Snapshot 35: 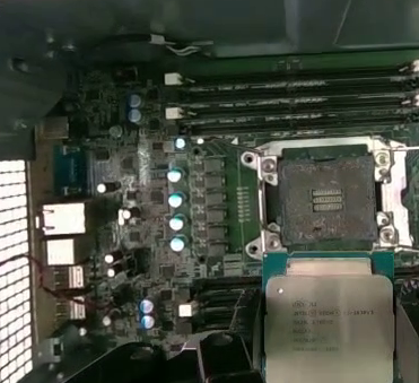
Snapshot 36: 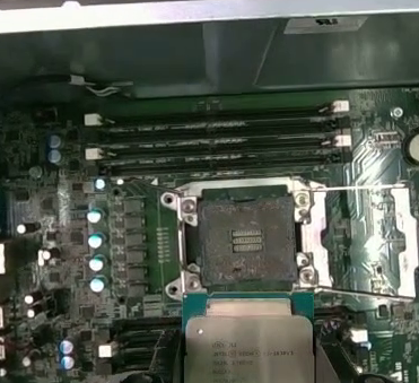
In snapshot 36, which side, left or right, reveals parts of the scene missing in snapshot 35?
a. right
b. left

a

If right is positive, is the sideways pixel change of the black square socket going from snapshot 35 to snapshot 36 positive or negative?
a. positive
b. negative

b

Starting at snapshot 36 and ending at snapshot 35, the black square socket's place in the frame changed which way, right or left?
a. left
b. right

b

